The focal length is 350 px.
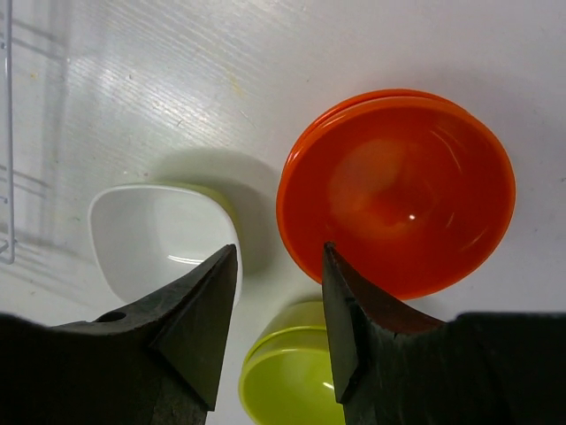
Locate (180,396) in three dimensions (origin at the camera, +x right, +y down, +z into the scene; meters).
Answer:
(-0.025, 0.042, 0.078)

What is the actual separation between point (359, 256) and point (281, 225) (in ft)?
0.182

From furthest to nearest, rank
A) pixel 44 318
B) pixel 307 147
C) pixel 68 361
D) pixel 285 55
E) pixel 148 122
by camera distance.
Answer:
pixel 44 318
pixel 148 122
pixel 285 55
pixel 307 147
pixel 68 361

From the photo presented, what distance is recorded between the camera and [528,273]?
246mm

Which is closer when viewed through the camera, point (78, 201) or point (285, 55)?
point (285, 55)

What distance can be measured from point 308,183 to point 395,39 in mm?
95

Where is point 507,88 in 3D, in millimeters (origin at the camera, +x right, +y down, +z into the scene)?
(124, -70, 197)

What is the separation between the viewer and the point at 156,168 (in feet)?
0.817

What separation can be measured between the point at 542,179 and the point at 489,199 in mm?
79

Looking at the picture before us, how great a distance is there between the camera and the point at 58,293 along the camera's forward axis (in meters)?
0.319

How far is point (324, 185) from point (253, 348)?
12.7 cm

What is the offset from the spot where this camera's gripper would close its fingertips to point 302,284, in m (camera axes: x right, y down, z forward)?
(0.015, 0.040, 0.127)

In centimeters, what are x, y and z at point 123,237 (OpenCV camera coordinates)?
(-11.8, 1.9, 24.4)

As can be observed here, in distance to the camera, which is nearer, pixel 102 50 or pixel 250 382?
pixel 102 50

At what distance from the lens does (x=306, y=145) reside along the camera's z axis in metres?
0.167

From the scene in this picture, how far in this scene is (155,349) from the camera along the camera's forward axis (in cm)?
6.3

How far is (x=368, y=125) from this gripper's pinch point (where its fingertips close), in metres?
0.087

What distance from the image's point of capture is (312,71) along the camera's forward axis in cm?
20.7

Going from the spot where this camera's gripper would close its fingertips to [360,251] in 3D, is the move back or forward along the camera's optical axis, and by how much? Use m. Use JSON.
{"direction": "forward", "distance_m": 0.059}

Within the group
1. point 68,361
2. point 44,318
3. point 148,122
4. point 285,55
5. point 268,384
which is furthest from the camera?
point 44,318

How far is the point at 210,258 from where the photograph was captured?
12.6 centimetres

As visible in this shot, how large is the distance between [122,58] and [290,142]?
0.390 feet

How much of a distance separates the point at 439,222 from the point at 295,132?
0.103 metres

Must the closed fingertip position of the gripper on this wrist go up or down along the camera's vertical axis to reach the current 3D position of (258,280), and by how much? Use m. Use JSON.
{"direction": "down", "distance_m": 0.037}

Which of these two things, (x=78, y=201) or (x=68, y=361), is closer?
(x=68, y=361)

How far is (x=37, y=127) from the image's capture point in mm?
248

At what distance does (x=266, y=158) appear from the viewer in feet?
0.770
